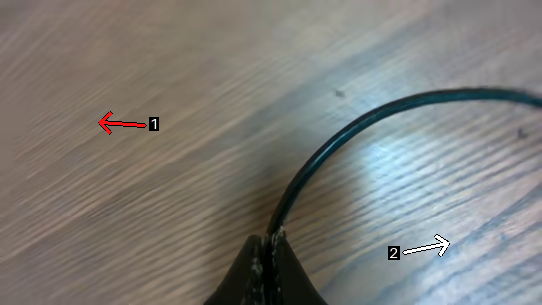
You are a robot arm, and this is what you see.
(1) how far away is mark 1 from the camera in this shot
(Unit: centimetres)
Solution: about 17.9 cm
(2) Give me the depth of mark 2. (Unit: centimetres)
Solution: about 13.1 cm
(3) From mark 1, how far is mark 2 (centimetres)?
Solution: about 21.3 cm
